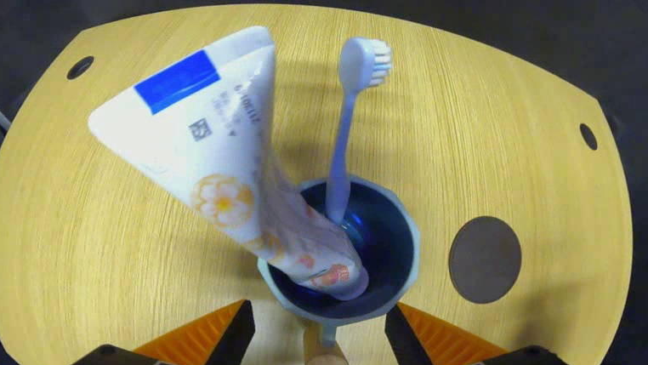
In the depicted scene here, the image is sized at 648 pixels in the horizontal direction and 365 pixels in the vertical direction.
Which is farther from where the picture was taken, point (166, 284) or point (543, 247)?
point (543, 247)

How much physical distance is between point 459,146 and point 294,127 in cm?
20.5

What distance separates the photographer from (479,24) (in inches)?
12.20

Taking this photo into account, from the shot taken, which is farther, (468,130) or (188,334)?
(468,130)

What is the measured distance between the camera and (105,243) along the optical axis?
224mm

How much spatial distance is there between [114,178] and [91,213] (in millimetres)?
58

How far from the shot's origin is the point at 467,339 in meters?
0.088

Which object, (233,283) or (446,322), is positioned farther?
(233,283)

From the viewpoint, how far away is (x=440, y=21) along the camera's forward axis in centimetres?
34.0

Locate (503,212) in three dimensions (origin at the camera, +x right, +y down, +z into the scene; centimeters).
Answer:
(22.5, 4.1, 28.6)

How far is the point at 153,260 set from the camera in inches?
8.97

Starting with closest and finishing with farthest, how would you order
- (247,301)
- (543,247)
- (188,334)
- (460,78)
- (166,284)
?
(188,334) → (247,301) → (166,284) → (543,247) → (460,78)

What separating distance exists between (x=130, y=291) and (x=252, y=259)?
0.146 m

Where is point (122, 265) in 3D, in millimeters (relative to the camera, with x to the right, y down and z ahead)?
(-214, 98, 219)

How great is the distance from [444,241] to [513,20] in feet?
1.283

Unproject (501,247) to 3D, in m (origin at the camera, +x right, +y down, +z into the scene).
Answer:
(0.213, 0.086, 0.268)

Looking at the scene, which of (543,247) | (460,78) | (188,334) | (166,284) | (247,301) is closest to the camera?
(188,334)

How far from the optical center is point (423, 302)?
0.786 feet

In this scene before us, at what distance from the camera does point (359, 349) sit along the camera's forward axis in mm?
216

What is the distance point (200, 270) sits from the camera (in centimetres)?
23.1

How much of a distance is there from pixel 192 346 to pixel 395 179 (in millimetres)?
254

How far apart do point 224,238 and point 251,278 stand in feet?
0.167

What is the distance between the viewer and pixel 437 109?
1.069 ft
